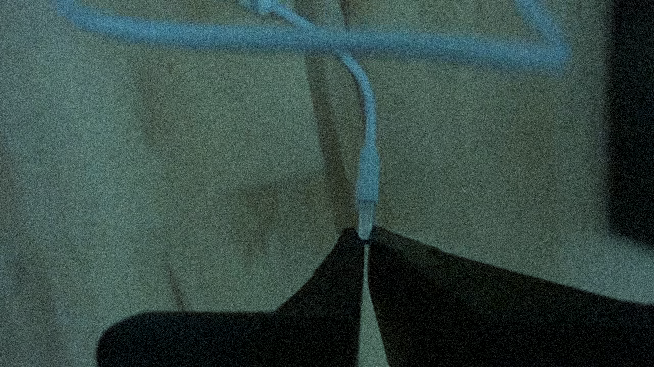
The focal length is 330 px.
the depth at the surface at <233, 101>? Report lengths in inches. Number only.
4.9
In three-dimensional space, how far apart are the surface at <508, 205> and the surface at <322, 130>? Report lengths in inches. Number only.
3.1
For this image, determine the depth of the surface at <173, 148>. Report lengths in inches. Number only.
5.0
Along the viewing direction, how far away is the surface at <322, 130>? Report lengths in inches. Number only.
5.0
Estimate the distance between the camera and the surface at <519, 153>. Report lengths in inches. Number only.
5.0
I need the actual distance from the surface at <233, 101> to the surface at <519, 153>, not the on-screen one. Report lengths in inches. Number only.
4.4
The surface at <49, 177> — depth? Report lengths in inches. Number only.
5.0
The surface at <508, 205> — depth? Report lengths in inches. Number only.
5.1
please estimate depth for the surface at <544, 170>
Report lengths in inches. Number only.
5.1
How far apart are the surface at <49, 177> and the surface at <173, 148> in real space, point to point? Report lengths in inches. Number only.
2.0
